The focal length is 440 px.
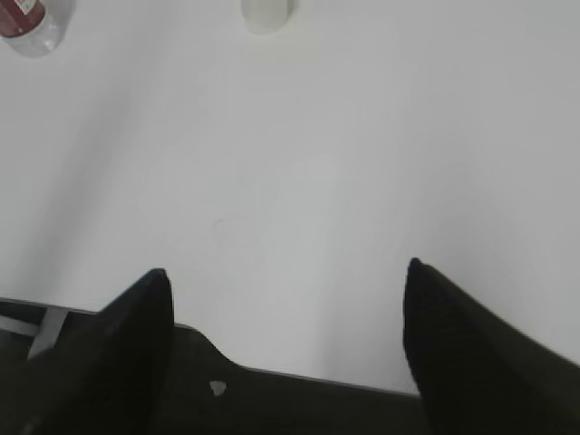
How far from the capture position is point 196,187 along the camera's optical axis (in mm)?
446

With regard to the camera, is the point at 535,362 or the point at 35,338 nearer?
the point at 535,362

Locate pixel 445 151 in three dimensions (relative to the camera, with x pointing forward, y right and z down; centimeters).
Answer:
(42.9, 14.7, -4.7)

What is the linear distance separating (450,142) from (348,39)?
178 millimetres

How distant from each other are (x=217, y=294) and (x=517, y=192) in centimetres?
28.1

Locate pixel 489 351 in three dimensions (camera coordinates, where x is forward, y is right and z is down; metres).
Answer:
(0.079, 0.035, 0.026)

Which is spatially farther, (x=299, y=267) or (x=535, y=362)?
(x=299, y=267)

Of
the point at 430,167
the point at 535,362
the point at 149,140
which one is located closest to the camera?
the point at 535,362

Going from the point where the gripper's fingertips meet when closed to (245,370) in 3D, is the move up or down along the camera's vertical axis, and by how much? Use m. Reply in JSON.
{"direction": "down", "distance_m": 0.109}

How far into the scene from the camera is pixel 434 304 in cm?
9.9

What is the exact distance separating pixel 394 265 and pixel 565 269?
13.5 cm

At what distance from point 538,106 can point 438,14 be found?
0.531 ft

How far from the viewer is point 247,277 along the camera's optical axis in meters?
0.393

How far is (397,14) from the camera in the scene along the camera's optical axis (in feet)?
1.719

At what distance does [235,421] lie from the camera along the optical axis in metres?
0.338

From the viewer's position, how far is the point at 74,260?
42.2 centimetres

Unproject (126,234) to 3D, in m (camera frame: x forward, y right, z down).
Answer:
(0.429, -0.159, 0.032)

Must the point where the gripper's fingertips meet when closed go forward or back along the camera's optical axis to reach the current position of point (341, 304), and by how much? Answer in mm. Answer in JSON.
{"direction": "forward", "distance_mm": 250}

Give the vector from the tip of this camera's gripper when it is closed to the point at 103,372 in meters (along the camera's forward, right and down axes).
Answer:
(-0.043, -0.032, 0.005)

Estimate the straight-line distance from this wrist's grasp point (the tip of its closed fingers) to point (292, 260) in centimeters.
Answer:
27.6

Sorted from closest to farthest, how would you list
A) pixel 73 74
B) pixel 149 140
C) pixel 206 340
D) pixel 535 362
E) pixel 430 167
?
1. pixel 535 362
2. pixel 206 340
3. pixel 430 167
4. pixel 149 140
5. pixel 73 74

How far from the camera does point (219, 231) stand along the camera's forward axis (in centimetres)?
41.8

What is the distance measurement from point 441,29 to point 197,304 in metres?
0.395

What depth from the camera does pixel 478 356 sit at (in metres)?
0.080

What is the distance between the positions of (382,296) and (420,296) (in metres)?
0.272

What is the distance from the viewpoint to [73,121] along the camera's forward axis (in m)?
0.509

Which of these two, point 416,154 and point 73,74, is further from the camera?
point 73,74
